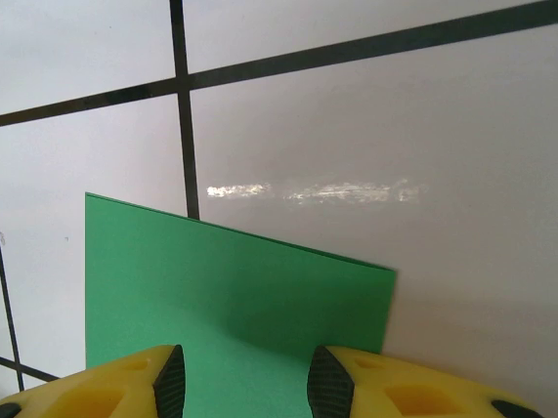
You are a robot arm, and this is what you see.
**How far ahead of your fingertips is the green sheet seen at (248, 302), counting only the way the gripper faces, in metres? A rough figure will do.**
0.01

